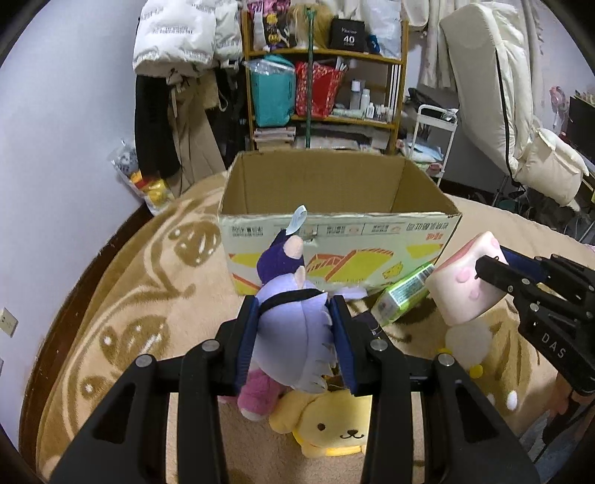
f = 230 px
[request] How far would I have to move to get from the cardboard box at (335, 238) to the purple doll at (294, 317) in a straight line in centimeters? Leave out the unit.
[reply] 10.5
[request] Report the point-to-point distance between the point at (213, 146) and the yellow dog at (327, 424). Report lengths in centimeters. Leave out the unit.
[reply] 106.4
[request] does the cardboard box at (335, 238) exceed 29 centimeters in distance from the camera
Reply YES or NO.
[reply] NO
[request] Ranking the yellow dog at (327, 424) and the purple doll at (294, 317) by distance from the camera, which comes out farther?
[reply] yellow dog
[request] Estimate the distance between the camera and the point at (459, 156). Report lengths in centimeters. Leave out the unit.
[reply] 111.5
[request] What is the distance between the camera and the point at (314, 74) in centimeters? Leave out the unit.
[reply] 76.6
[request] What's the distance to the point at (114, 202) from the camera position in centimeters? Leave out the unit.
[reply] 84.2
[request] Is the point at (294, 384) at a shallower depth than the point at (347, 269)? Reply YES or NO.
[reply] YES
